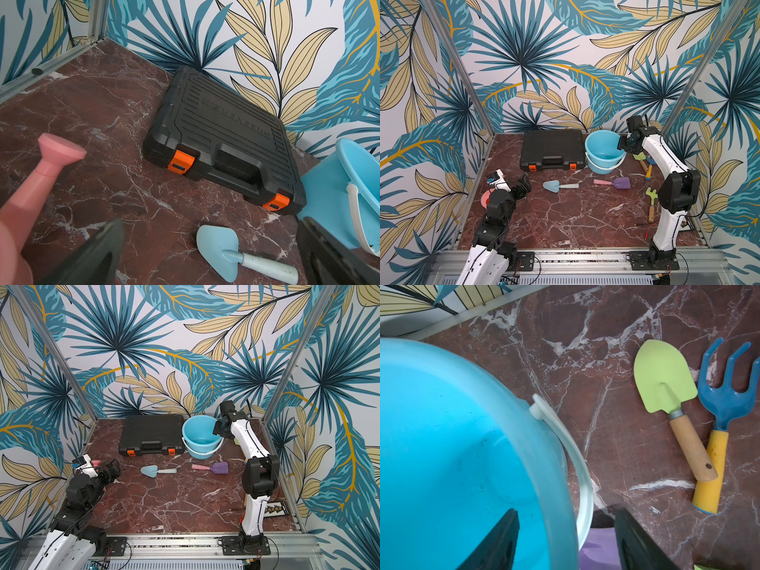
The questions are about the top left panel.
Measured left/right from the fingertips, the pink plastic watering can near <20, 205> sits 0.171 metres left.
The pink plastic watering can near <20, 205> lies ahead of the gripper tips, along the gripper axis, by 0.053 metres.
